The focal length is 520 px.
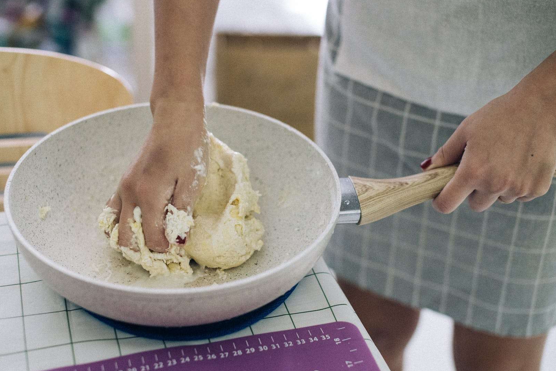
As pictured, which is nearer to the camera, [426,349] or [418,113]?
[418,113]

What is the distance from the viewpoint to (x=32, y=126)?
995 mm

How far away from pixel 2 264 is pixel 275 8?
2.10 meters

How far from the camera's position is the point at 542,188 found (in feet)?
2.35

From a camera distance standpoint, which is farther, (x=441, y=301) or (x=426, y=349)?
(x=426, y=349)

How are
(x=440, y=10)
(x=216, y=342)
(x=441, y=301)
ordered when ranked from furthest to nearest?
(x=441, y=301), (x=440, y=10), (x=216, y=342)

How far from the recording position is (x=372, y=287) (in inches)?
46.5

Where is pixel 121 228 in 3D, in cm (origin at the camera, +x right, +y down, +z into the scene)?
(-20, 6, 65)

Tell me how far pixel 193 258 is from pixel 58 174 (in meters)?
0.24

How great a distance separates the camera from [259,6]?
100 inches

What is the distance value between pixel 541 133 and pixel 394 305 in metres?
0.64

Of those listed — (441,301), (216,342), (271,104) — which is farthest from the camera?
(271,104)

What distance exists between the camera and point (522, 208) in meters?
0.94

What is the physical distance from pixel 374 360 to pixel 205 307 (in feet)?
0.65

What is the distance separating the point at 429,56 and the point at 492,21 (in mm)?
114

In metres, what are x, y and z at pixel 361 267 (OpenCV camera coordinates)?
(0.19, 0.19, 1.18)

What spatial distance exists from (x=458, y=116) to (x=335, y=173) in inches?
14.7

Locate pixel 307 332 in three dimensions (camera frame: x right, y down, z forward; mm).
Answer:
(34, 172, 599)

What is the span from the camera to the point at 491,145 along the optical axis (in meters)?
0.70

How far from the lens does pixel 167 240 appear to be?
2.15 feet

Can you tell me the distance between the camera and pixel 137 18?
6.33 ft

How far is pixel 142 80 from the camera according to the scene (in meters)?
2.08
